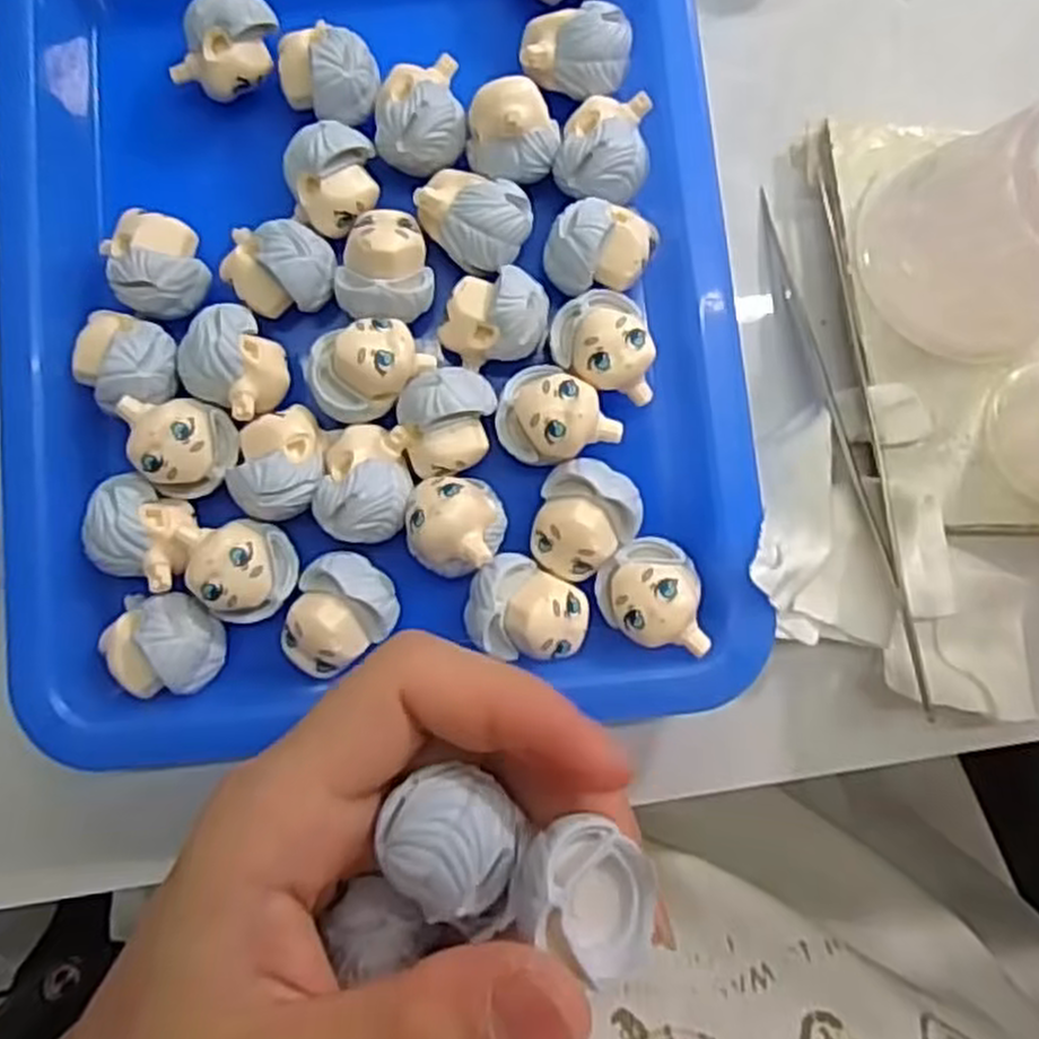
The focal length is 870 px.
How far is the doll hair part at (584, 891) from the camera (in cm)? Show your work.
Edge pixels: (595, 814), (595, 990)
Real size ≈ 2.8 cm
Size in the image = 990 - 814 = 176 px
Distance from the camera = focal length * real size / size in the image = 870 * 2.8 / 176 = 13.8 cm
